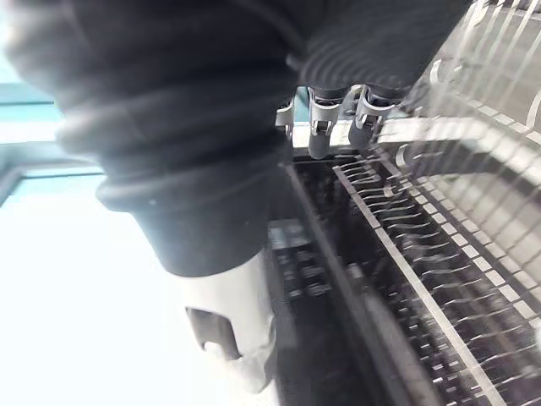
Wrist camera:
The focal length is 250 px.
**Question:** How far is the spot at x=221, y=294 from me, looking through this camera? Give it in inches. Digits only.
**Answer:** 2.6

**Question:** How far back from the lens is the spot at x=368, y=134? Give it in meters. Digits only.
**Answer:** 0.178

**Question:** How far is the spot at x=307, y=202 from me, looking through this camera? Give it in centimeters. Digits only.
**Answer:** 45.3

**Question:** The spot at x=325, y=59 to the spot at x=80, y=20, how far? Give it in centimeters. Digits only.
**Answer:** 6.4

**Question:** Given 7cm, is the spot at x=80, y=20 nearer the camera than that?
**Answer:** yes

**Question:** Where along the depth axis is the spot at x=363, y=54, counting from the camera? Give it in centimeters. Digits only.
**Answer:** 7.6

